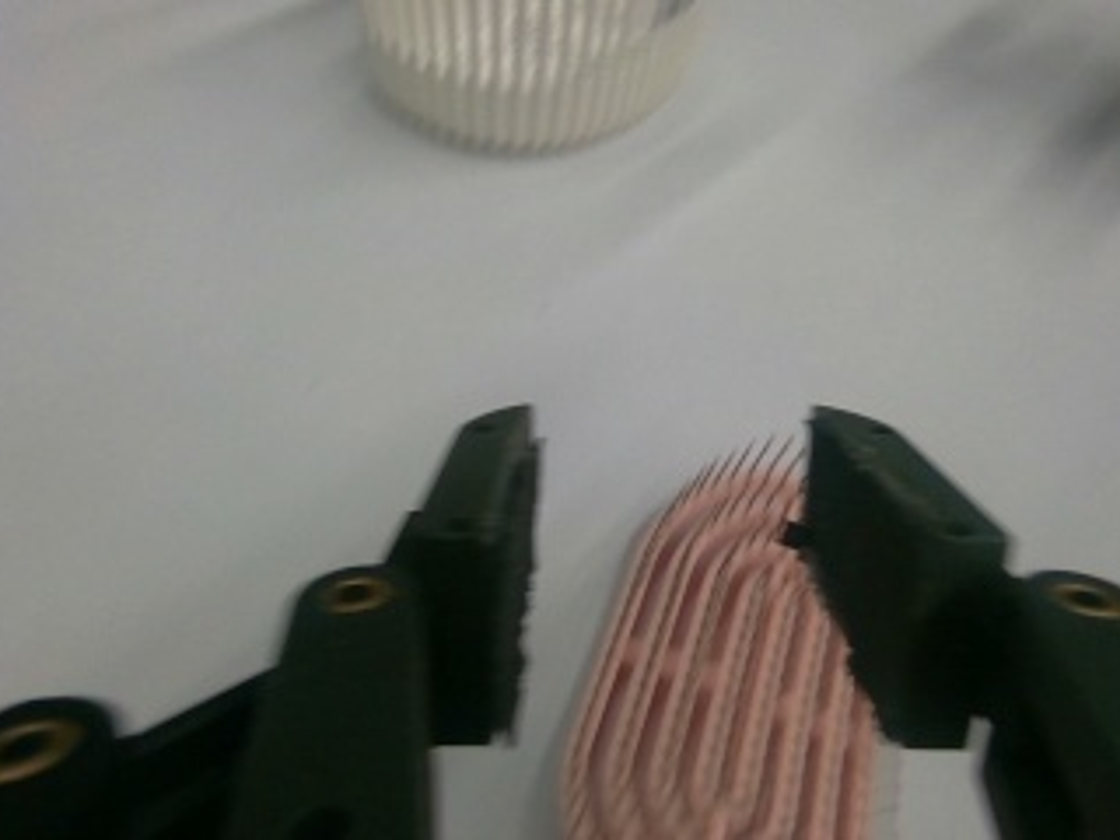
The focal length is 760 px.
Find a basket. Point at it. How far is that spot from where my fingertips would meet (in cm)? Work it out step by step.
Where the fingertips would meet: at (670, 470), depth ≈ 11.4 cm
Basket: at (519, 68), depth ≈ 26.6 cm
Ahead = object depth - fingertip depth = 26.6 - 11.4 = 15.2 cm
Right of the fingertips ≈ -4.0 cm
Down from the fingertips ≈ -13.1 cm
Total distance = sqrt(ahead^2 + right^2 + down^2) = sqrt(15.2^2 + (-4.0)^2 + (-13.1)^2) = 20.5 cm
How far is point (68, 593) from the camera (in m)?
0.187
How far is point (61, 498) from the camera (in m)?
0.201
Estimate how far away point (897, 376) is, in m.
0.268
